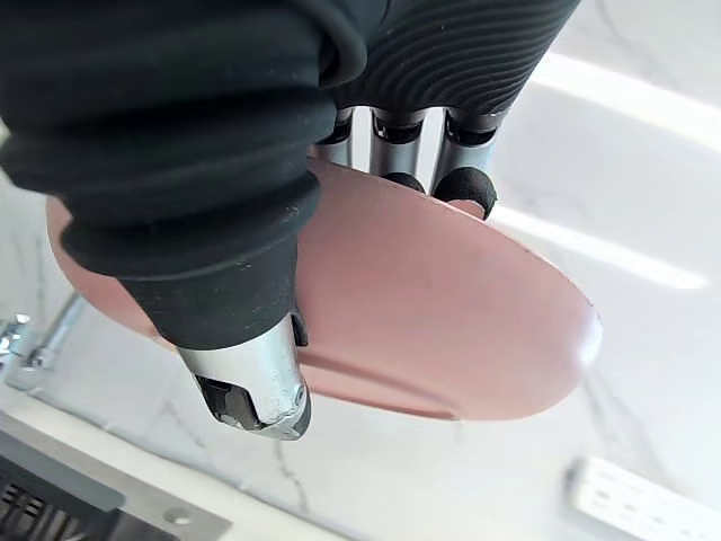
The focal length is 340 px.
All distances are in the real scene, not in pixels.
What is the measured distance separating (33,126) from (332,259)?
50 mm

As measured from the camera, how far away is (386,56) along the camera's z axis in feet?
0.218

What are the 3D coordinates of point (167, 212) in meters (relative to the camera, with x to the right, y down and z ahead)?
(-0.024, -0.009, 0.045)

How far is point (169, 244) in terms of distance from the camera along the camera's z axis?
45 mm

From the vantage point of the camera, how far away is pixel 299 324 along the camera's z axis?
0.080 metres

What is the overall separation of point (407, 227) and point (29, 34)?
2.46 inches

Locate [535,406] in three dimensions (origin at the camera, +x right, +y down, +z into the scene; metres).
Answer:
(0.055, 0.037, 0.102)

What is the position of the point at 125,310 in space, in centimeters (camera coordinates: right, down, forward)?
(-6.4, 0.8, 9.7)

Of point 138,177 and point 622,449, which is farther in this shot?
point 622,449

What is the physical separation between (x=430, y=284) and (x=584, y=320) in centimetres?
4.7

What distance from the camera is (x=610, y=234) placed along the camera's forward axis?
1.554 feet

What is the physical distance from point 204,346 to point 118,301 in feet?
0.170

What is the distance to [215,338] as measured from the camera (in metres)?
0.060

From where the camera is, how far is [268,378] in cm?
7.2

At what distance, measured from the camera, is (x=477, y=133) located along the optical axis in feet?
0.393

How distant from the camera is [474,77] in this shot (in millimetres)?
74

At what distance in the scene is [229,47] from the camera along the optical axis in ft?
0.123

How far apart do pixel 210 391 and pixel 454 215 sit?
66mm

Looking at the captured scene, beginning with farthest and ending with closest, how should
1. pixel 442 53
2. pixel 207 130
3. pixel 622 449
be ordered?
pixel 622 449 > pixel 442 53 > pixel 207 130

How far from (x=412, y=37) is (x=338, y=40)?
22 mm

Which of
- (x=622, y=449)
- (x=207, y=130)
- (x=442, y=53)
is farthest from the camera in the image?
(x=622, y=449)

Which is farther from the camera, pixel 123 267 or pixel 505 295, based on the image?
pixel 505 295

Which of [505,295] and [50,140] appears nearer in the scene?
[50,140]
